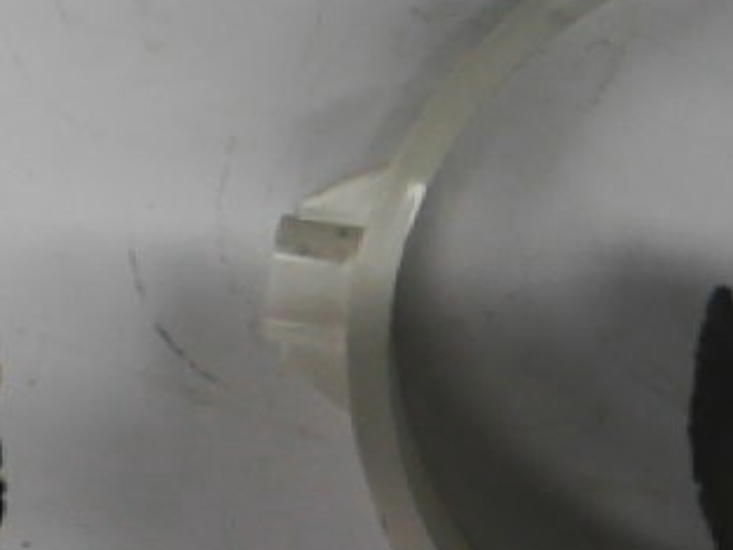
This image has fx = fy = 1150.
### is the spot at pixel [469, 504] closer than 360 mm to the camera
Yep

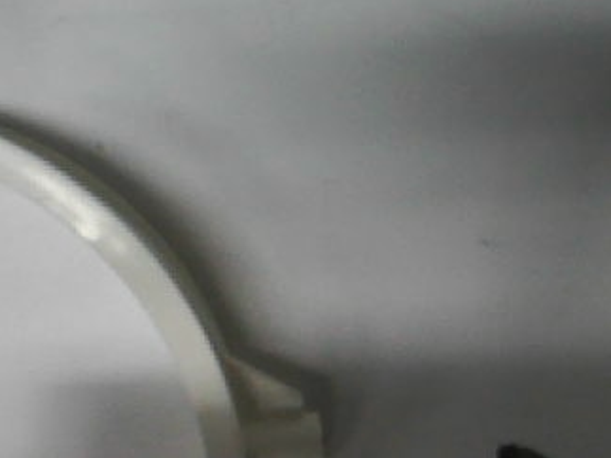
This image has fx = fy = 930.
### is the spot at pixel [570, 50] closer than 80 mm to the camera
Nope

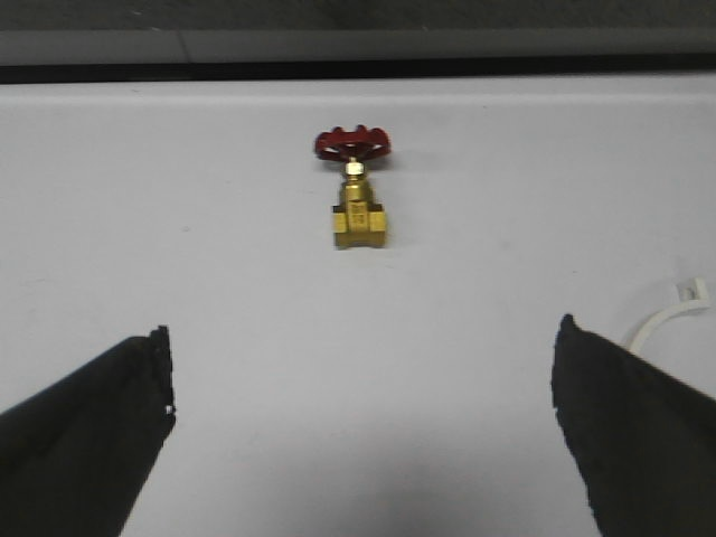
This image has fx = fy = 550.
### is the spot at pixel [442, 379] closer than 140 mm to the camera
Nope

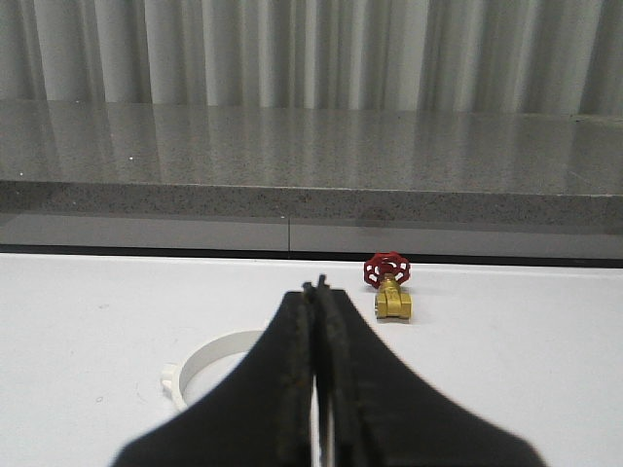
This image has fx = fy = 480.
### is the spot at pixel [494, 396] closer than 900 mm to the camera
Yep

